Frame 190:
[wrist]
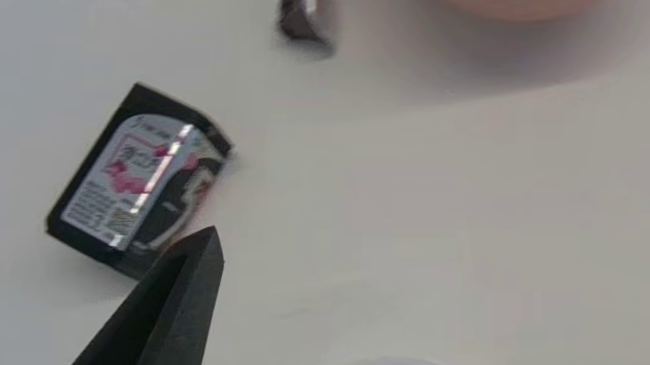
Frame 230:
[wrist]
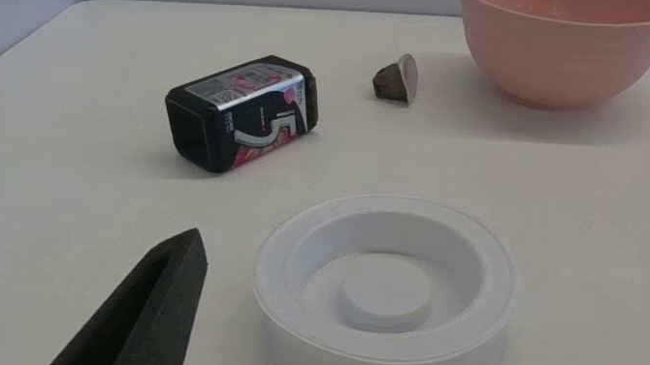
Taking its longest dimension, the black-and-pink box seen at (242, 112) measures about 9.0 cm.
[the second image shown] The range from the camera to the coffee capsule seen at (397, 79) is 43.4 cm.
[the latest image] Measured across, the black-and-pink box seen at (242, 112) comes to 5.4 cm.
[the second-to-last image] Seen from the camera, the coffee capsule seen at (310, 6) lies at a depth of 31.0 cm.
